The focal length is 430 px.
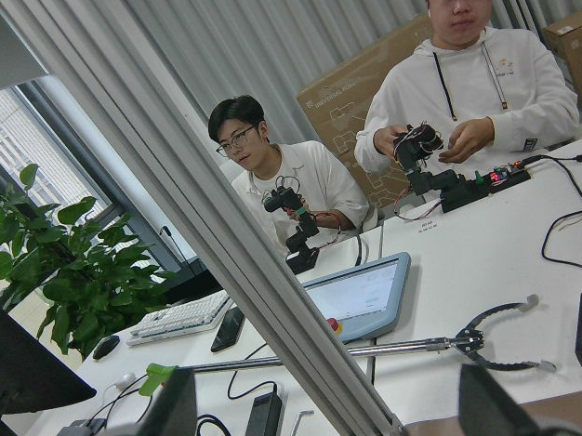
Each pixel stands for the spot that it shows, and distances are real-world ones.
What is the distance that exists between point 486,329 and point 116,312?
2.653 m

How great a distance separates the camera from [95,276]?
9.460 ft

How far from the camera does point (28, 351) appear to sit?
2.895 ft

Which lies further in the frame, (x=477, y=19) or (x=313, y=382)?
(x=477, y=19)

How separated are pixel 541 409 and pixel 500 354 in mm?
181

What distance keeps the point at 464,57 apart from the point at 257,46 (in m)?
2.178

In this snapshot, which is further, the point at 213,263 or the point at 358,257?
the point at 358,257

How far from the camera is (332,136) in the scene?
9.577 ft

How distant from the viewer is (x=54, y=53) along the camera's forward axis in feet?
1.129

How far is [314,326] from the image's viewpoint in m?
0.428

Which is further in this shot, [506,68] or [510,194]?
[506,68]

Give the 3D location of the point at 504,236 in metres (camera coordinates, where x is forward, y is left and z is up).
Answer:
(0.827, -0.409, -0.036)

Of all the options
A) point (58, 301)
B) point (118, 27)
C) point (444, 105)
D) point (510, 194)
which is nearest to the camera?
point (118, 27)

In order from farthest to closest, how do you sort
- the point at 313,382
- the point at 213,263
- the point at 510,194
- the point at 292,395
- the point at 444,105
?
the point at 444,105, the point at 510,194, the point at 292,395, the point at 313,382, the point at 213,263

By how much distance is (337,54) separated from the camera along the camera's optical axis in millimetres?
3099

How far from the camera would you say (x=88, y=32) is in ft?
1.089

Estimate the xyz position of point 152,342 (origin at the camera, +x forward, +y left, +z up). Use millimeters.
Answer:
(1359, 433, -392)

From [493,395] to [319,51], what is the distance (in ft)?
10.635

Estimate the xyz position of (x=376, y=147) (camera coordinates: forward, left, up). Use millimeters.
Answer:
(1333, -265, 218)

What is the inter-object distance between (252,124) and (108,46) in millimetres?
1105

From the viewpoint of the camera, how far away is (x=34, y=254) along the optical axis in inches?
106.63

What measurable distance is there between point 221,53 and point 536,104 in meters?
2.549

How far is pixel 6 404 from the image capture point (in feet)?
3.405
